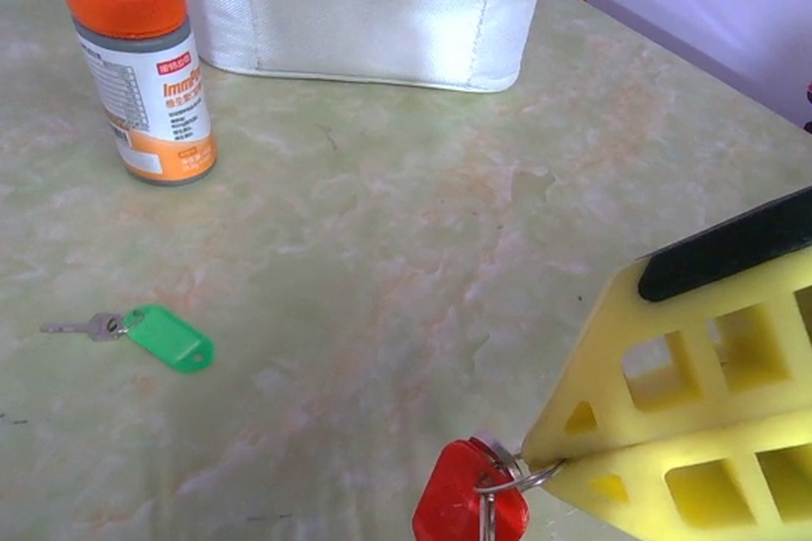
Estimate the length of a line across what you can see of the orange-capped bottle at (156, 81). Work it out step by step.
Physical size ≈ 5.1 cm
Edges: (99, 95), (199, 71)
Size in the image = sqrt((199 - 99)^2 + (95 - 71)^2) = 103 px
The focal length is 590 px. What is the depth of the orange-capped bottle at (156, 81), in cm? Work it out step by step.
Distance from the camera = focal length * physical size / size in the image = 590 * 5.1 / 103 = 29.2 cm
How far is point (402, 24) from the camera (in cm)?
41.1
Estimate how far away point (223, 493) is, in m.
0.255
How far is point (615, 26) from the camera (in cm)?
58.5
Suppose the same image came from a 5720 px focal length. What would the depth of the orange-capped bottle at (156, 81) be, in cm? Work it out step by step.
Distance from the camera = focal length * physical size / size in the image = 5720 * 5.1 / 103 = 283.2 cm
